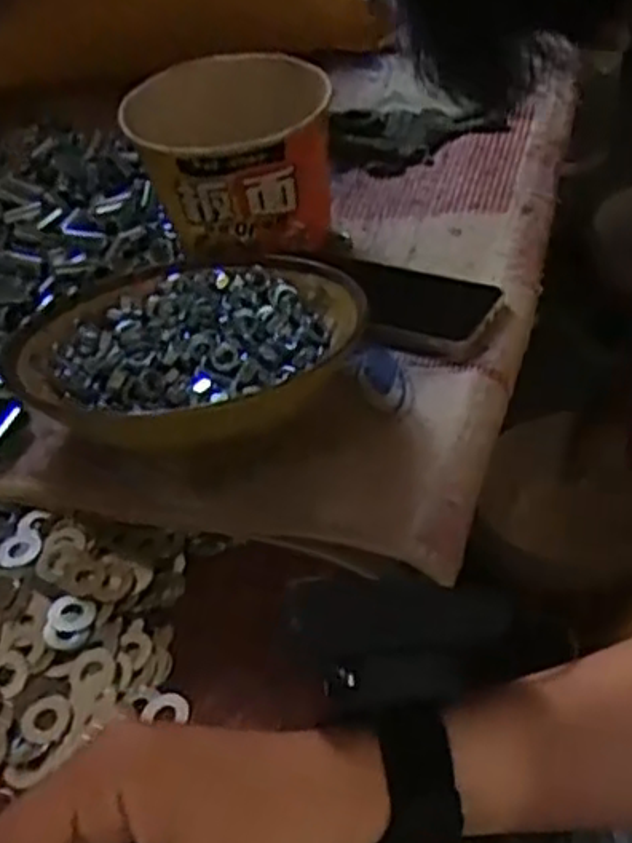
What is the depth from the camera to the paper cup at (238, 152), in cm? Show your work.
Edges: (117, 123), (328, 123)
Actual span across the line of sight ≈ 15.2 cm
Span in the image = 328 - 117 = 211 px
Focal length ≈ 930 px
Depth = focal length × actual span / span in the image = 930 × 15.2 / 211 = 67.0 cm
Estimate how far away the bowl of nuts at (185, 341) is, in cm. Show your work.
Edges: (3, 366), (364, 331)
Actual span across the line of sight ≈ 21.0 cm
Span in the image = √((364 - 3)² + (366 - 331)²) = 363 px
Depth = focal length × actual span / span in the image = 930 × 21.0 / 363 = 53.8 cm
